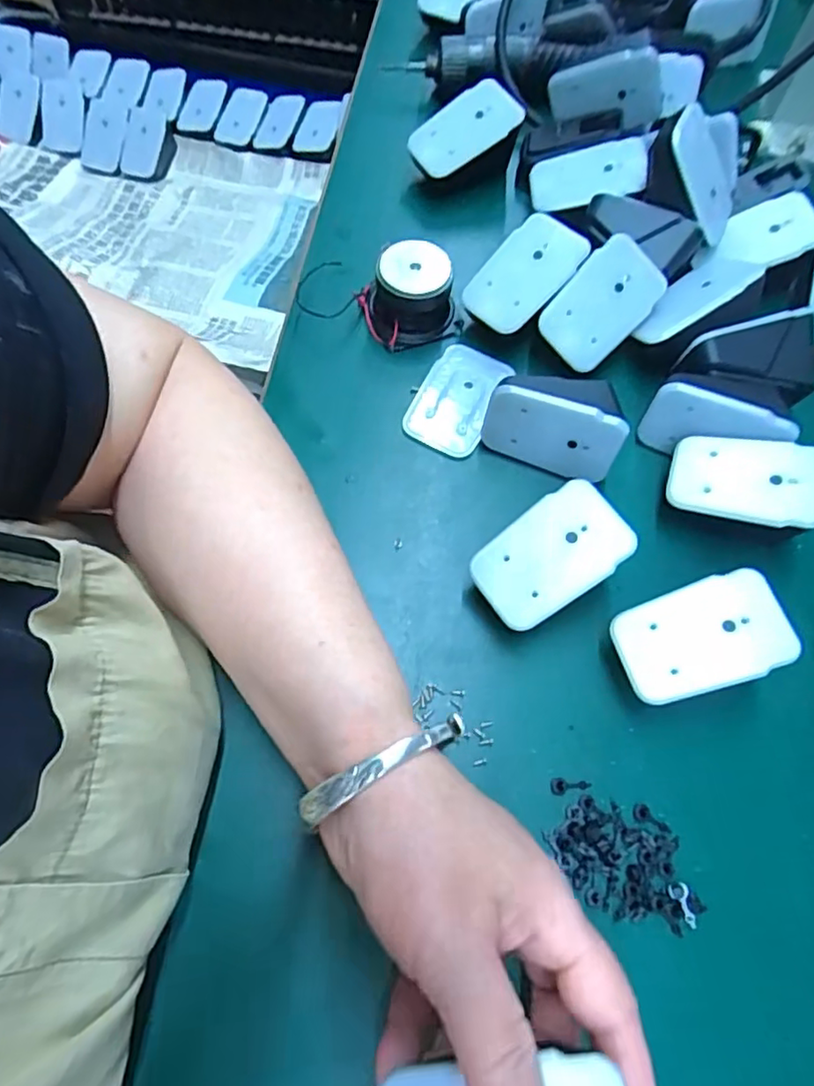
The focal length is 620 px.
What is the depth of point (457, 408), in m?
0.345
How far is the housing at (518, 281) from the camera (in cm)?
34.5
